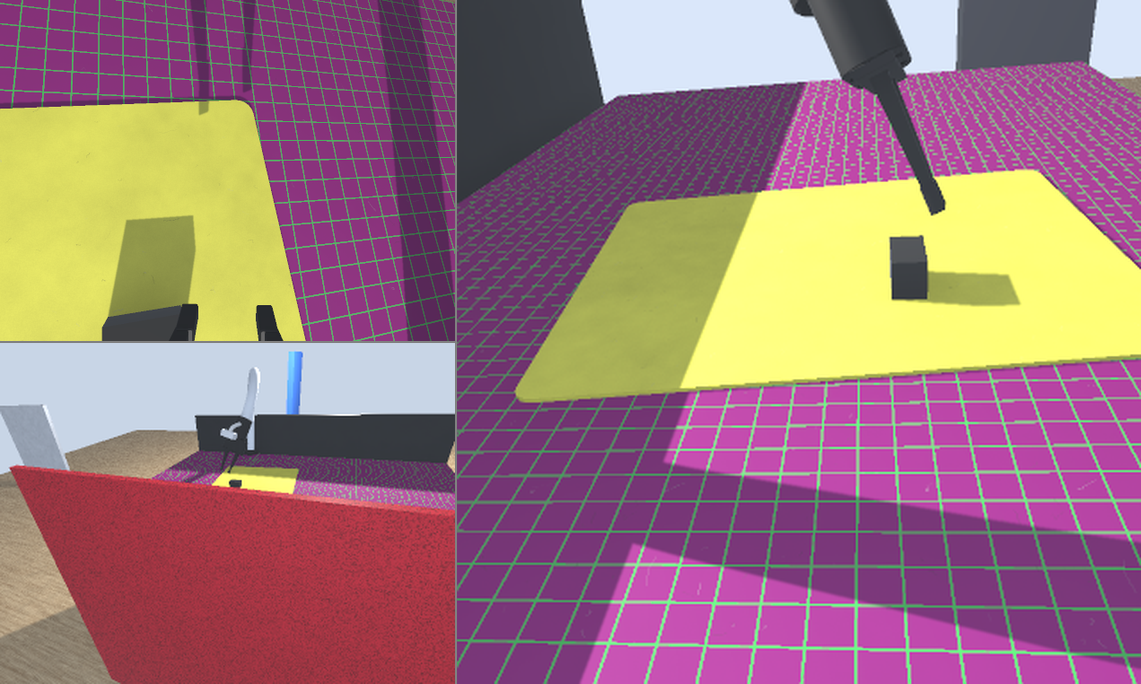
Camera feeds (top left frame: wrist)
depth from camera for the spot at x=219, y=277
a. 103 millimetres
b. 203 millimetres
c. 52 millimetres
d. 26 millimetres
b.

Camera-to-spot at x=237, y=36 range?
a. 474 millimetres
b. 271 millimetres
b.

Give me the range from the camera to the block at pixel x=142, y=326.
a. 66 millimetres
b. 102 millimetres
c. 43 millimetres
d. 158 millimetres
d.

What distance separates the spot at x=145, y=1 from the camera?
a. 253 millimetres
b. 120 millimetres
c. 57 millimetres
a.

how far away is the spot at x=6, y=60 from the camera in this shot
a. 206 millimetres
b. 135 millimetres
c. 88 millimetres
a.

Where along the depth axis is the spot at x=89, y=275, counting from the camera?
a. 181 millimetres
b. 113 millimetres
a.

